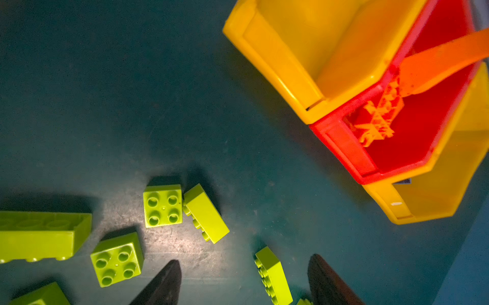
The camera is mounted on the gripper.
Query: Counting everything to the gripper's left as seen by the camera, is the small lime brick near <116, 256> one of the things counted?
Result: yes
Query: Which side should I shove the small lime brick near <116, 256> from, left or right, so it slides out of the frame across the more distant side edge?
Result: left
